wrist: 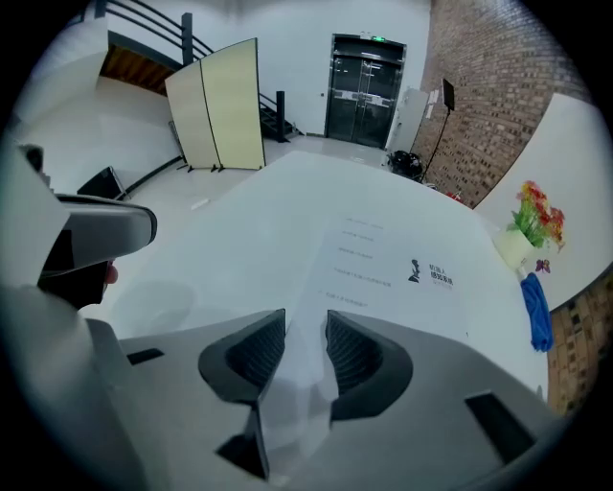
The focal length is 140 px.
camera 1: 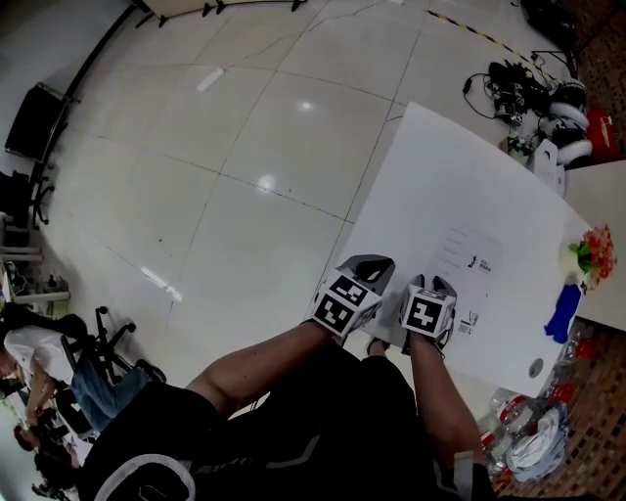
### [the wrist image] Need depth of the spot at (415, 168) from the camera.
The distance between the lens and the spot at (415, 168) is 223.9cm.

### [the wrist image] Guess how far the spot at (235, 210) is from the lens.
The spot at (235, 210) lies at roughly 20.2cm from the camera.

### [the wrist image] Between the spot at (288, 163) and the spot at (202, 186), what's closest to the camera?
Of the spot at (288, 163) and the spot at (202, 186), the camera is closer to the spot at (288, 163).

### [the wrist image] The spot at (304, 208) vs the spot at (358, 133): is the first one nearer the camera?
Yep.

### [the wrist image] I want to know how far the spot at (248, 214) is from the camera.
The photo places the spot at (248, 214) at a depth of 19.8cm.

